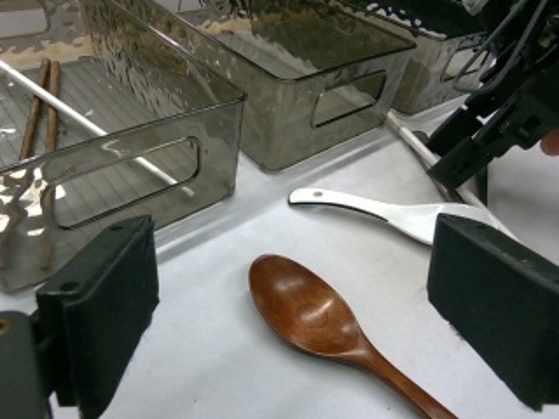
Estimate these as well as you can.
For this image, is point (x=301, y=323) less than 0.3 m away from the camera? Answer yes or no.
Yes

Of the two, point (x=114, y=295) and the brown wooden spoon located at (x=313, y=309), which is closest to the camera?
Point (x=114, y=295)

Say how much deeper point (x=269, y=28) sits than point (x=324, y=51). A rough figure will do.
Roughly 0.06 m

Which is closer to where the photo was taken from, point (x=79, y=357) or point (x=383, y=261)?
Point (x=79, y=357)

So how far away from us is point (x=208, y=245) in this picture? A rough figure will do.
Roughly 0.23 m

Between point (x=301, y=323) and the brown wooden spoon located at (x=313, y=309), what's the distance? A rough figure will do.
Roughly 0.01 m

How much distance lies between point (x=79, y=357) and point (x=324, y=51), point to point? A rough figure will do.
Roughly 0.39 m

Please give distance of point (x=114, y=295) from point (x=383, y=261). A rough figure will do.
Roughly 0.20 m

